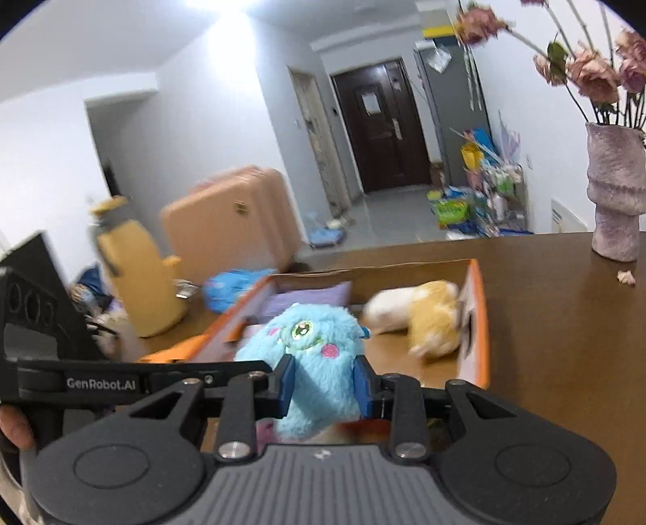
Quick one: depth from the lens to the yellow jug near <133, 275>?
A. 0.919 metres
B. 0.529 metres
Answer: B
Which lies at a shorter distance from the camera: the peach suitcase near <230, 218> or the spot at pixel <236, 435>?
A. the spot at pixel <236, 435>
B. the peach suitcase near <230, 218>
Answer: A
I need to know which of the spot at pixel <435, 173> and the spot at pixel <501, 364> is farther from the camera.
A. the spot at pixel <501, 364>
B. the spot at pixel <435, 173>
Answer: B
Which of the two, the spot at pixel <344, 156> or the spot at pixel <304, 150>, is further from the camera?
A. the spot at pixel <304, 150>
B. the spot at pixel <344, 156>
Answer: B
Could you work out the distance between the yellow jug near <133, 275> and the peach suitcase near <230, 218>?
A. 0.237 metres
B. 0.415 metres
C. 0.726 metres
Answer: A
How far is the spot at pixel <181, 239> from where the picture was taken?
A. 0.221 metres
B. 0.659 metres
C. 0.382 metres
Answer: B
